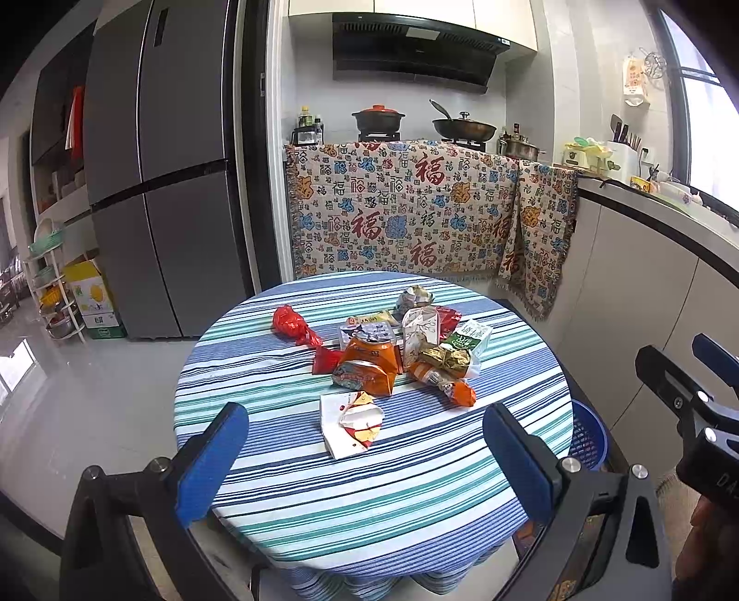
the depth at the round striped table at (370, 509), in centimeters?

24.2cm

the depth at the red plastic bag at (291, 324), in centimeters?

47.1cm

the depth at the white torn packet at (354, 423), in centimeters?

32.6cm

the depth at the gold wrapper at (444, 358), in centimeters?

36.9cm

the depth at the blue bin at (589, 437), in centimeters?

52.7cm

